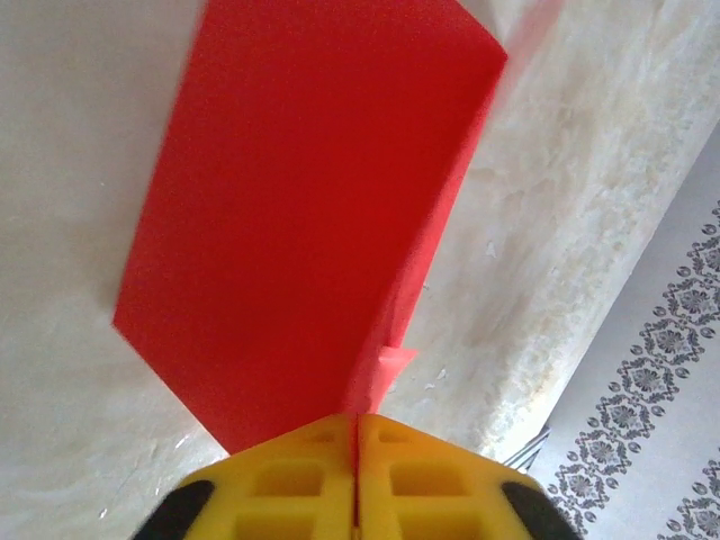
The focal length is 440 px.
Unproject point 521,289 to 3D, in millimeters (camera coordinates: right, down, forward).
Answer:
(101, 10, 265)

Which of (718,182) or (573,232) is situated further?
(718,182)

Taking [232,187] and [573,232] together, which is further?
[573,232]

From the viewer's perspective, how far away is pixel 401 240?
14.9 cm

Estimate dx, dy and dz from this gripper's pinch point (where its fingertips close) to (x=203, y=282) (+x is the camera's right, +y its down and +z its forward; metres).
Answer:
(-0.034, -0.032, 0.006)

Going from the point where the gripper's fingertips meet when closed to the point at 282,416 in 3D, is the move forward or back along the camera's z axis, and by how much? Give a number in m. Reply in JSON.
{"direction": "forward", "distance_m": 0.038}

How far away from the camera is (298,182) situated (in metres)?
0.107

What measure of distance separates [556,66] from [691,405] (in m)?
0.567

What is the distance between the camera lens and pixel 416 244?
0.157 meters

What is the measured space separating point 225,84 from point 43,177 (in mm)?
36

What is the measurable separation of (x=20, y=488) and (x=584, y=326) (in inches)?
19.65

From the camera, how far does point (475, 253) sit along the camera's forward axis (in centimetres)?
19.7

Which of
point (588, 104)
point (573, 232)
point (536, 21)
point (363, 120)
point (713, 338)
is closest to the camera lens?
point (363, 120)

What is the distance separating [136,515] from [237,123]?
10.7cm

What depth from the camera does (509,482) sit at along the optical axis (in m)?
0.064

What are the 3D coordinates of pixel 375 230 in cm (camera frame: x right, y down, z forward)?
(0.7, -1.3, 13.6)

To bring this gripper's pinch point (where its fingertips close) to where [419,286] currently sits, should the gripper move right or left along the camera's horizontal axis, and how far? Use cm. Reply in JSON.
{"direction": "right", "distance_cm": 2.5}

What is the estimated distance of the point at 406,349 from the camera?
7.51 inches

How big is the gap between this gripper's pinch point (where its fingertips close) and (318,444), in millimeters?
20

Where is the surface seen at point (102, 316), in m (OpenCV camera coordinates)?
(-0.050, 0.009, 0.088)

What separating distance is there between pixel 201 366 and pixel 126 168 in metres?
0.053

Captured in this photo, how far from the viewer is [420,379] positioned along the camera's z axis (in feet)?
0.710

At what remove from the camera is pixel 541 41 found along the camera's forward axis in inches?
6.20

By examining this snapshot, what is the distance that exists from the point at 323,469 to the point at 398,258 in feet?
0.305

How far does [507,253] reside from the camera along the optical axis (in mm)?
225

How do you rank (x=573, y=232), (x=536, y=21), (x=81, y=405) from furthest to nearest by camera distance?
(x=573, y=232) > (x=536, y=21) > (x=81, y=405)

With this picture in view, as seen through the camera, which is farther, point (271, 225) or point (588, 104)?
point (588, 104)
